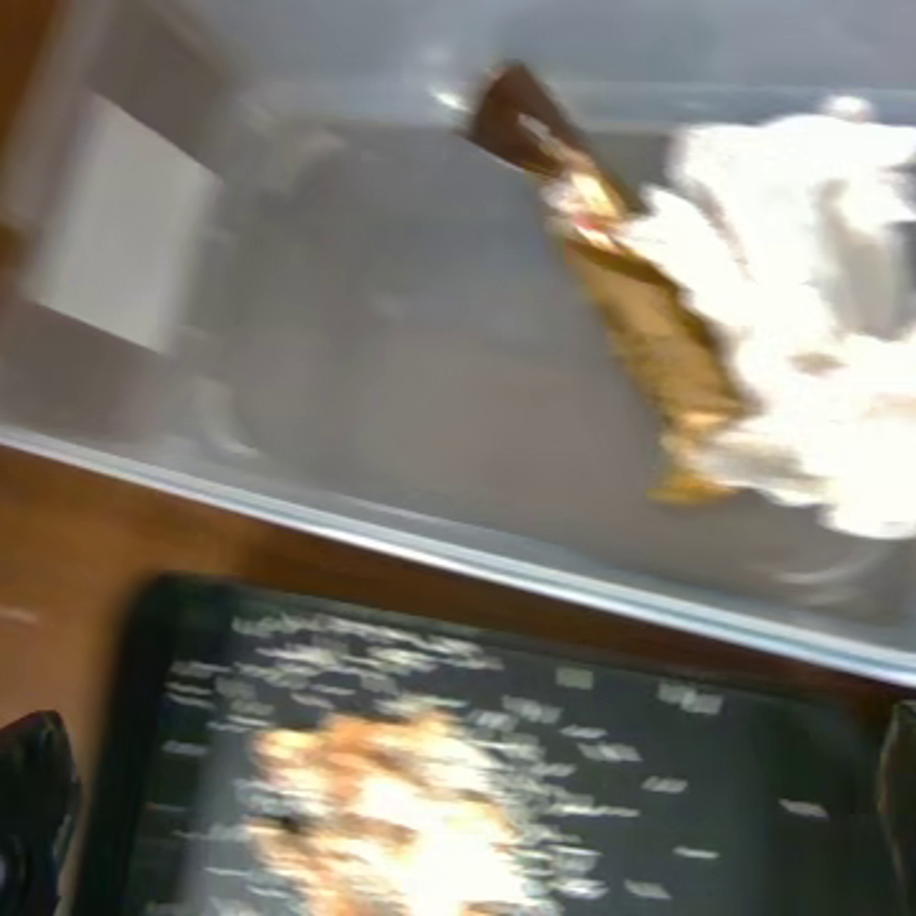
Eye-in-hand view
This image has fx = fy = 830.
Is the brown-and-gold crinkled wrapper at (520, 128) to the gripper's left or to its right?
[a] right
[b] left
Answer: [a]
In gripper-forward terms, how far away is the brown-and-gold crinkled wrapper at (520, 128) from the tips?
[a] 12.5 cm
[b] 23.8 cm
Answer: [b]
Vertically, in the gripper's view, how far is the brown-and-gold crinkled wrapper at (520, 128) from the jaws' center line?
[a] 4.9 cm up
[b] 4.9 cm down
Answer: [a]
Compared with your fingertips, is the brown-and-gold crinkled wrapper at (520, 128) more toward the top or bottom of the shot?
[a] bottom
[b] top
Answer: [b]
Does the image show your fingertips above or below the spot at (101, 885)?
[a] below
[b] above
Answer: [b]
